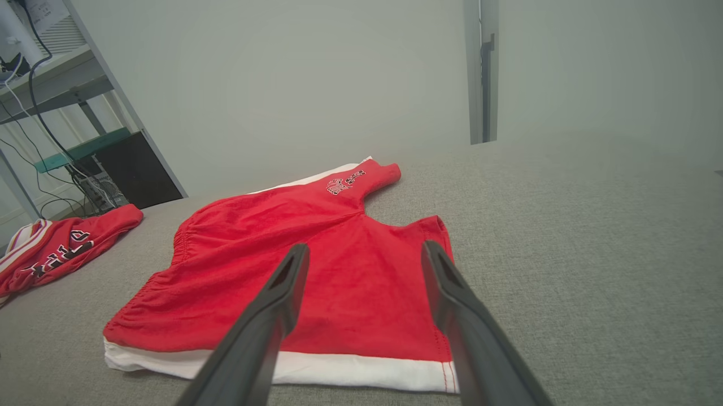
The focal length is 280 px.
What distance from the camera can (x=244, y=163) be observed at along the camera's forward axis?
0.864 m

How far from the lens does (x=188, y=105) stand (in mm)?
782

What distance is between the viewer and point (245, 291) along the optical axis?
26.1 cm

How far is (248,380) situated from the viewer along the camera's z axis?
0.197 ft

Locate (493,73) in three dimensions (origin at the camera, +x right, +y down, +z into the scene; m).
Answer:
(0.307, -0.358, 0.648)

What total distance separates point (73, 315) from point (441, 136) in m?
0.777

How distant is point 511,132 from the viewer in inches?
28.02

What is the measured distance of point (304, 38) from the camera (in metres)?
0.656

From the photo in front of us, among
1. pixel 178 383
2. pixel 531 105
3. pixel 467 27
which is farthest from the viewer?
pixel 531 105

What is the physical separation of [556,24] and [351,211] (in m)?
0.643

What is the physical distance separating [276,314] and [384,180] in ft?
0.985

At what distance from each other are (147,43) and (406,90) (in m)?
0.680

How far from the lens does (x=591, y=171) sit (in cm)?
30.5

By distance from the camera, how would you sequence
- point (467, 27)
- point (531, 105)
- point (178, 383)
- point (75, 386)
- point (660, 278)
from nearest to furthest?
point (660, 278), point (178, 383), point (75, 386), point (467, 27), point (531, 105)

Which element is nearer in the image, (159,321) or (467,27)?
(159,321)

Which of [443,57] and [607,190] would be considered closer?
[607,190]

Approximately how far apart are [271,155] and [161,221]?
41.8 cm

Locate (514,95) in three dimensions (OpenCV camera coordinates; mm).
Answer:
(368, -315, 667)

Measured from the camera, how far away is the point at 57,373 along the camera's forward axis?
25.6cm

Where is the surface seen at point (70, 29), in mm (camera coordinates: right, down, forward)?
(-923, -624, 826)

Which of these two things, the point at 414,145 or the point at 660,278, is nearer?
the point at 660,278

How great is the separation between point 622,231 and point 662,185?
9.8cm

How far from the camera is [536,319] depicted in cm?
18.3
